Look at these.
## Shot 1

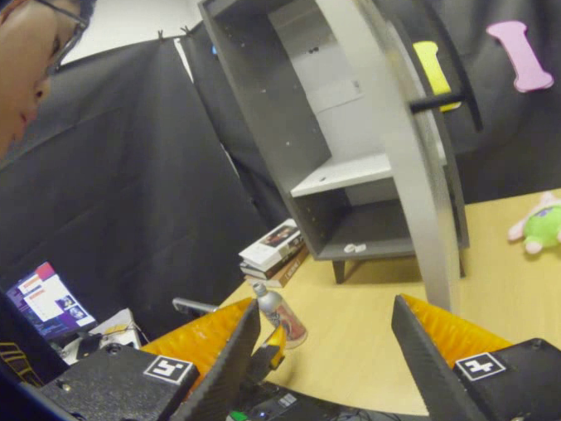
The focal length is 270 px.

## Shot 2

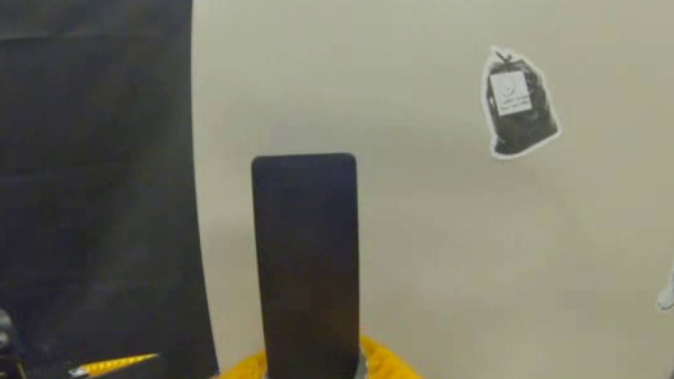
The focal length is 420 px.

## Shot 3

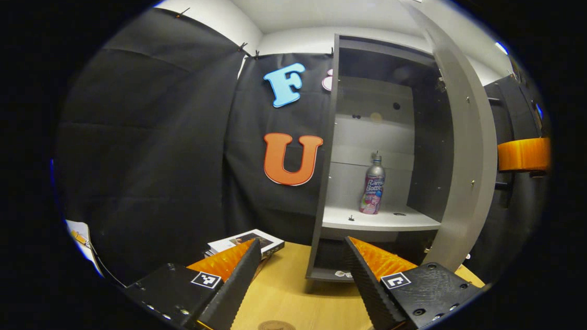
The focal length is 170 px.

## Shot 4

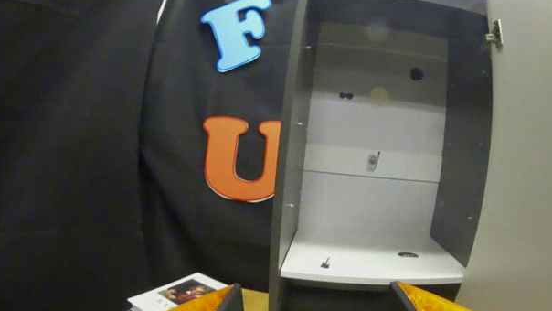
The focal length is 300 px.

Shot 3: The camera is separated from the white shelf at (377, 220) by 36.5 centimetres.
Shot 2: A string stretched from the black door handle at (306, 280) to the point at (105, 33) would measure 92.0 centimetres.
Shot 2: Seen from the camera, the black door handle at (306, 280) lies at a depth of 11.9 centimetres.
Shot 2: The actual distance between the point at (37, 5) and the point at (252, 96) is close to 88.4 centimetres.
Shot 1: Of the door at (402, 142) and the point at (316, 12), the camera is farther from the point at (316, 12).
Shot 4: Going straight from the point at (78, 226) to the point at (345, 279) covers 75.8 centimetres.
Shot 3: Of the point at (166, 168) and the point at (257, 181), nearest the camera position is the point at (166, 168).
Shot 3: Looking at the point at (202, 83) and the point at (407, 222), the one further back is the point at (202, 83).
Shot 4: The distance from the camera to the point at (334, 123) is 67.0 centimetres.
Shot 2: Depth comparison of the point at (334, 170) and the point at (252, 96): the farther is the point at (252, 96).
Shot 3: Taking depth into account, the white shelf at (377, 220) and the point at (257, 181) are 63.7 centimetres apart.
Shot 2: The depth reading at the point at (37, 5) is 63.5 centimetres.
